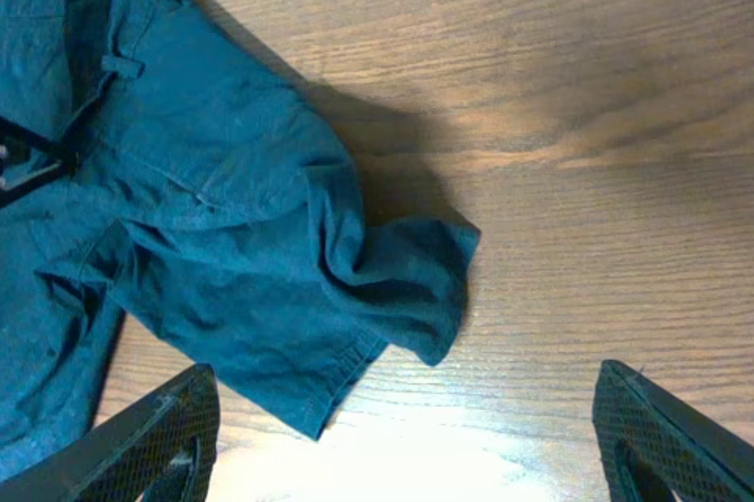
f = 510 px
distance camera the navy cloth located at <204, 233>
Approx. 34.2 centimetres.

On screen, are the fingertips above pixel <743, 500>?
Yes.

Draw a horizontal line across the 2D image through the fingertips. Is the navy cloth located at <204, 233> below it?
No.

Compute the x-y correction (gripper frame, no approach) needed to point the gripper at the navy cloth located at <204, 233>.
13.5 centimetres to the left / 8.0 centimetres down.

